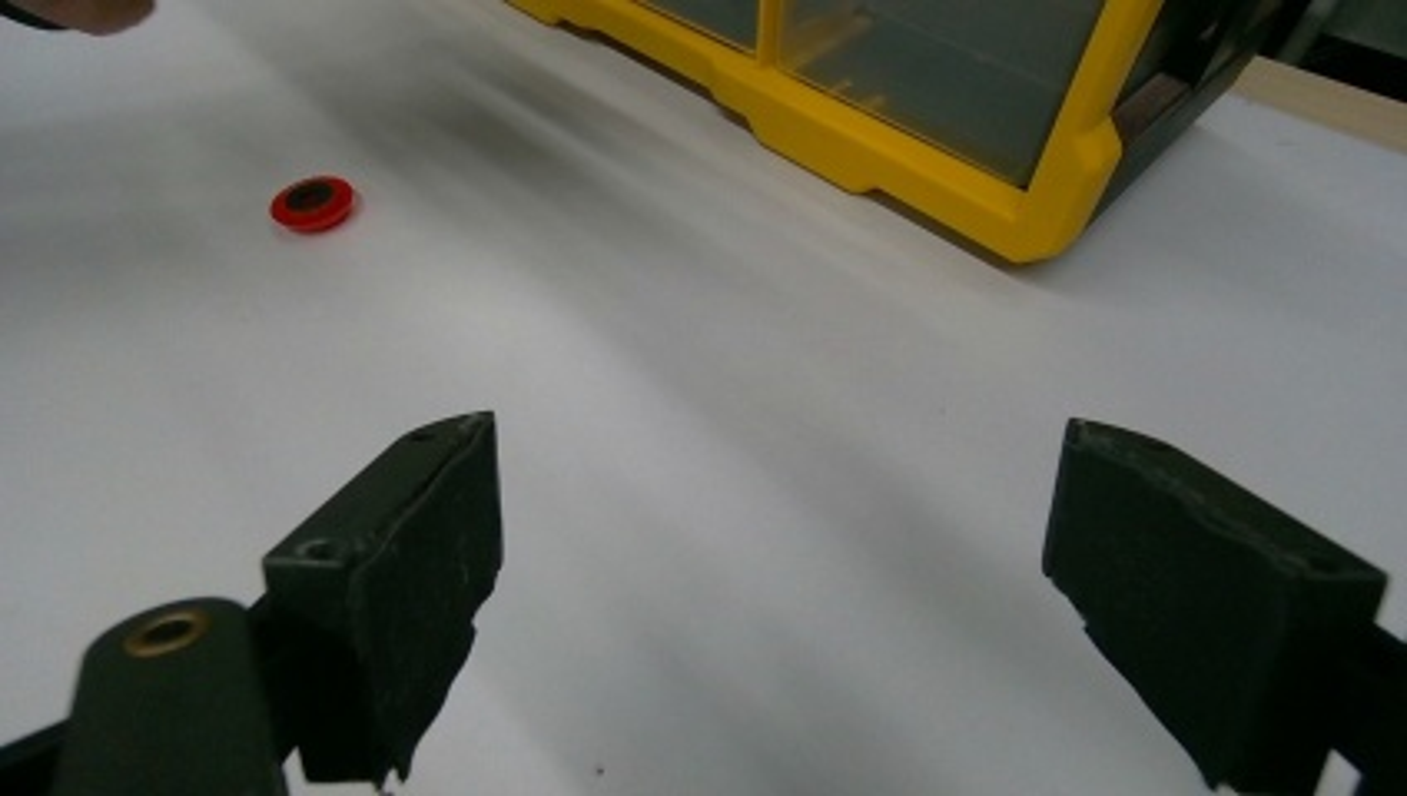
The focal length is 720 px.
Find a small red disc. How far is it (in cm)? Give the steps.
Pixel: (313, 203)
Edges: (273, 203), (353, 203)
Size in the image = 353 − 273 = 80 px
Physical size ≈ 3.0 cm
Depth = focal length × physical size ÷ size in the image = 720 × 3.0 ÷ 80 = 27.0 cm
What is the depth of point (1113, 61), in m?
0.191
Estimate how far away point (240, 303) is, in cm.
24.4
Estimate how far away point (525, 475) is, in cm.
20.1
